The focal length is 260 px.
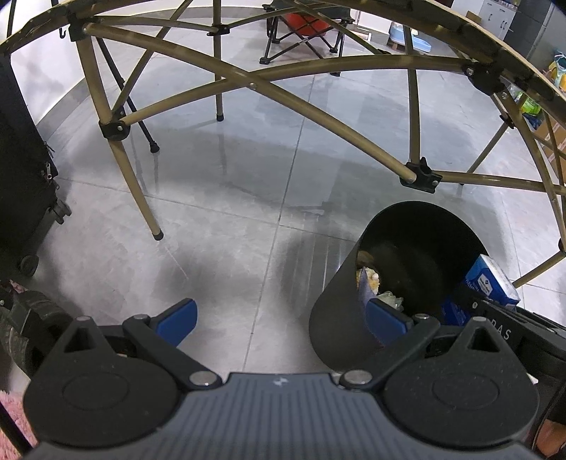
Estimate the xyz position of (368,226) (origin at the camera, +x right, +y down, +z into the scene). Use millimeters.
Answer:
(93, -11, 275)

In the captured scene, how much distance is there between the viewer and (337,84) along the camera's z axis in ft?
3.066

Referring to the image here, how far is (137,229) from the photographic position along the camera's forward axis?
54.1 centimetres

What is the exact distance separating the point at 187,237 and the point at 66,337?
1.641 ft

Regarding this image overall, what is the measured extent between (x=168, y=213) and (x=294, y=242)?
296 mm

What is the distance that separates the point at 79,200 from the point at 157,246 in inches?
12.16

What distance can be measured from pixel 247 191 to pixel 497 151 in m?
1.219

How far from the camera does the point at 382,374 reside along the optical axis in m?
0.061

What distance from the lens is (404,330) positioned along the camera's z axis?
9.4 cm

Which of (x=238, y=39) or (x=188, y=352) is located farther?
(x=238, y=39)

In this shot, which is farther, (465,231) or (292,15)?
(292,15)

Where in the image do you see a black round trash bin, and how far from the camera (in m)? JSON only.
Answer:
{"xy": [340, 318], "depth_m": 0.292}

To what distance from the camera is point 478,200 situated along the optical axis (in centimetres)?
72.1

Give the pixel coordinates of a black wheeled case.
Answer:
(21,170)

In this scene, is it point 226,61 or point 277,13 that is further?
point 226,61

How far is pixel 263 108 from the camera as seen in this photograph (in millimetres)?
790

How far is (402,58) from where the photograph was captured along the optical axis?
167mm

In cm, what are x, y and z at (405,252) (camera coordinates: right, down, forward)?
(20.2, 2.6, 40.2)

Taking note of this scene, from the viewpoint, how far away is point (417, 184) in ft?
0.895
